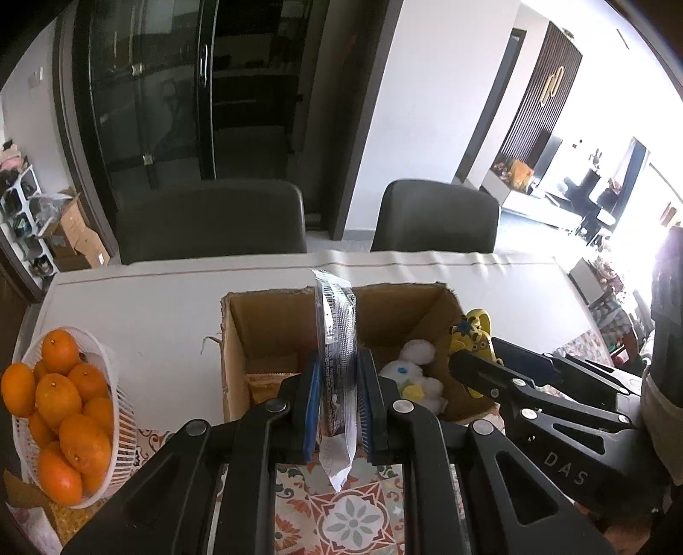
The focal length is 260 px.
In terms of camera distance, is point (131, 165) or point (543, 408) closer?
point (543, 408)

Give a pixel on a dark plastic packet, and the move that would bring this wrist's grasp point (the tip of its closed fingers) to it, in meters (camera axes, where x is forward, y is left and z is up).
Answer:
(337, 342), offset (-0.021, 0.000, 0.013)

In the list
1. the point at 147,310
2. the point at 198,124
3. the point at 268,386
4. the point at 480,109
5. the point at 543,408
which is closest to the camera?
the point at 543,408

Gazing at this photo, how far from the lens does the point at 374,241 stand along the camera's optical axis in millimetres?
560

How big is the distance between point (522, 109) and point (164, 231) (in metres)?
2.896

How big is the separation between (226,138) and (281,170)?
3.388ft

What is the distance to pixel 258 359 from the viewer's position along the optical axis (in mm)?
329

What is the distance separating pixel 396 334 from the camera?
0.345 meters

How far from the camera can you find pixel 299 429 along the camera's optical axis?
6.9 centimetres

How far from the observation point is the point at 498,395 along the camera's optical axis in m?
0.100

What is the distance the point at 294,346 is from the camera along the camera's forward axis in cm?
31.9

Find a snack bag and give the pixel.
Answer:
(25,512)

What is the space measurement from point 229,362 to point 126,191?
4.993 feet

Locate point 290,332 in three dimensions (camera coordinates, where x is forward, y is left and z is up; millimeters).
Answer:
(288, 53, -47)

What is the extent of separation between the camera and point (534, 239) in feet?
7.179

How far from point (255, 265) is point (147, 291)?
204 mm

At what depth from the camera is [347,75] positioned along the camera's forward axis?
38.53 inches

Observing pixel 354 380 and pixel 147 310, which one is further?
pixel 147 310

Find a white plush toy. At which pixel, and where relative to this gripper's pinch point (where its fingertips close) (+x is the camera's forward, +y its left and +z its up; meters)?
(411, 376), offset (0.155, -0.085, -0.065)

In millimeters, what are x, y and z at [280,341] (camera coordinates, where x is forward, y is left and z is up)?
(303, 69, -61)

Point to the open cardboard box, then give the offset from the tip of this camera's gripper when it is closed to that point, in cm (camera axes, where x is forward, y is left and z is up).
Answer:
(273, 316), offset (12.3, 6.4, 0.9)
